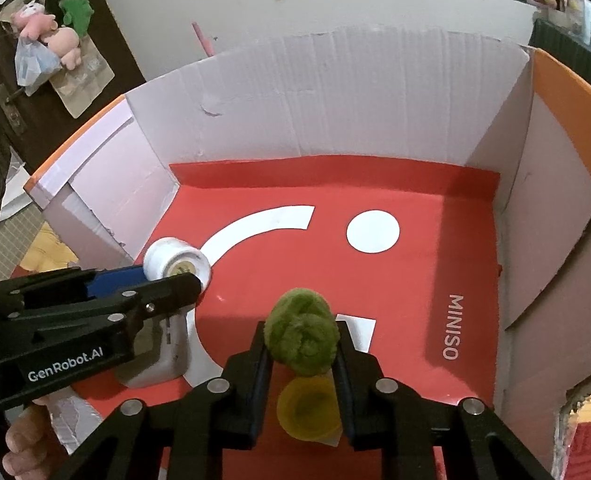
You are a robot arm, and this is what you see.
* **camera distance the surface at column 195, row 21 minus the surface at column 364, row 125:** 808 millimeters
* **which nearer the surface at column 340, row 43 vs the surface at column 522, row 403:** The surface at column 522, row 403
* **est. distance the surface at column 340, row 43 to the surface at column 522, row 403:** 186 millimeters
* **which farther the surface at column 361, row 299 vs the surface at column 520, row 363:** The surface at column 361, row 299
* **camera depth of the surface at column 422, row 52:** 109 millimeters
* **the surface at column 361, row 299 → the surface at column 520, row 363 length:** 88 millimeters
